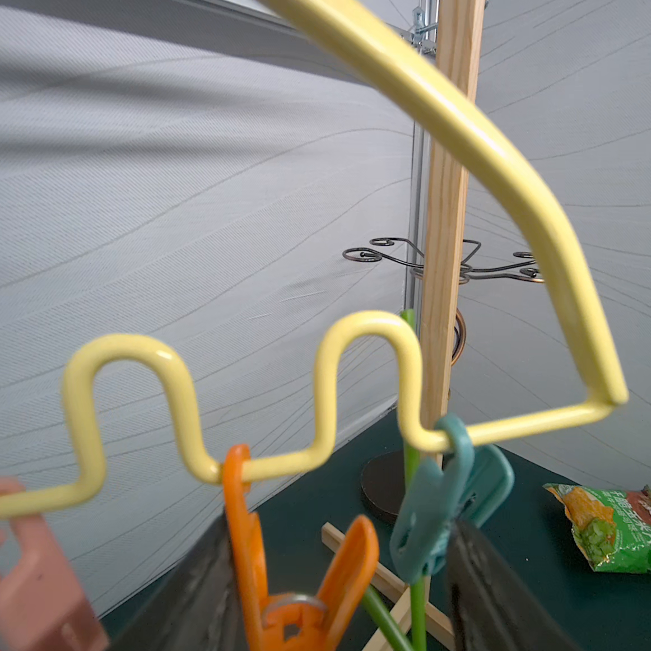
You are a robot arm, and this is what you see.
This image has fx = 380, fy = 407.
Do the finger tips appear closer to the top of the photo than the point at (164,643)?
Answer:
Yes
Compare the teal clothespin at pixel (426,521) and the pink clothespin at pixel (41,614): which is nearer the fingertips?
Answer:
The teal clothespin
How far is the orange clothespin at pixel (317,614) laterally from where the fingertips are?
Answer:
Left 0.7 cm
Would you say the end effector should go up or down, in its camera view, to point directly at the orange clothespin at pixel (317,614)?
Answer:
Down
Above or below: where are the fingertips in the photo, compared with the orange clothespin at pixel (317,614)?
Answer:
Above
